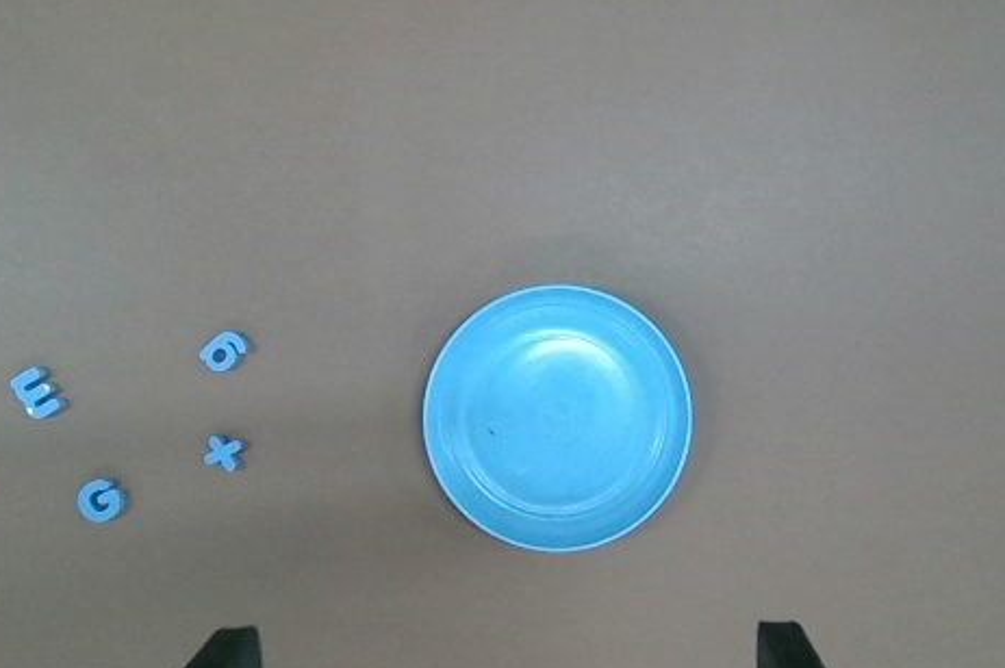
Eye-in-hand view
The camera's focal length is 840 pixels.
| the blue plate width estimate (cm) | 19.7 |
| range to the blue plate (cm) | 64.0 |
